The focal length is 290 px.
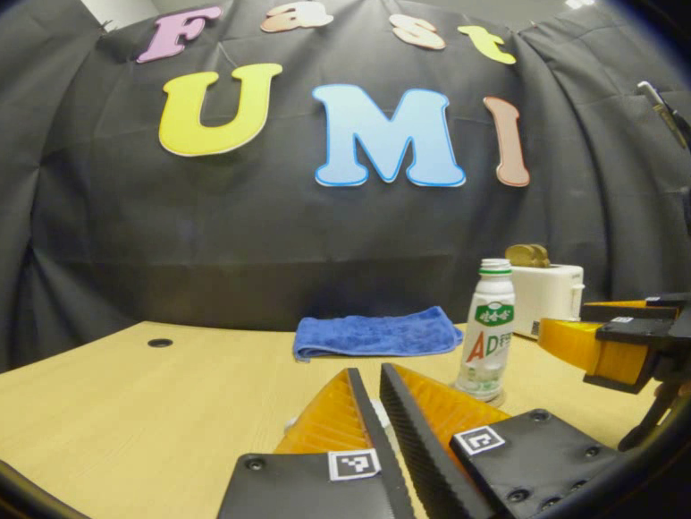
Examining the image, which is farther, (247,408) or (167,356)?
(167,356)

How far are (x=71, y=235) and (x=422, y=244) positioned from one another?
0.98 metres

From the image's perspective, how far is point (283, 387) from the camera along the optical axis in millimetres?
387

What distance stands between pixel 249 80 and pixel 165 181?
1.338ft

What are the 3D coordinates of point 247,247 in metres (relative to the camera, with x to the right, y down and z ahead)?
(-0.230, -0.031, 0.634)

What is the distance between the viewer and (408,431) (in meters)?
0.09

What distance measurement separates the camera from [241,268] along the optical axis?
0.63 metres

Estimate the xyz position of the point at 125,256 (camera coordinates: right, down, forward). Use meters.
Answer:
(-0.565, -0.001, 0.574)

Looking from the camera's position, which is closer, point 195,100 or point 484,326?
point 484,326

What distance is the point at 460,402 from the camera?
98 mm

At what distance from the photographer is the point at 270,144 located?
63.0 cm

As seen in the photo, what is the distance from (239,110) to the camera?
61.0 cm

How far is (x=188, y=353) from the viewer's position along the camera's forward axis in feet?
1.55

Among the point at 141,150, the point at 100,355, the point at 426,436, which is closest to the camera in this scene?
the point at 426,436

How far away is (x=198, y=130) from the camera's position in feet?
1.94

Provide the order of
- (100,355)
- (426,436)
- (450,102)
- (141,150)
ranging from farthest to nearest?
(450,102)
(141,150)
(100,355)
(426,436)

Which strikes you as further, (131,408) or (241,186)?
(241,186)

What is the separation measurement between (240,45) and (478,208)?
3.058 feet

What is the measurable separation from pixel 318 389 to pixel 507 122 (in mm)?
901

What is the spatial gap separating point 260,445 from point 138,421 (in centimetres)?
15.7

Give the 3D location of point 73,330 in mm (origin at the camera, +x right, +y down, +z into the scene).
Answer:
(-801, 268, 532)

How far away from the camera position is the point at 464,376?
297 mm

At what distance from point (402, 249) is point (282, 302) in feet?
1.06
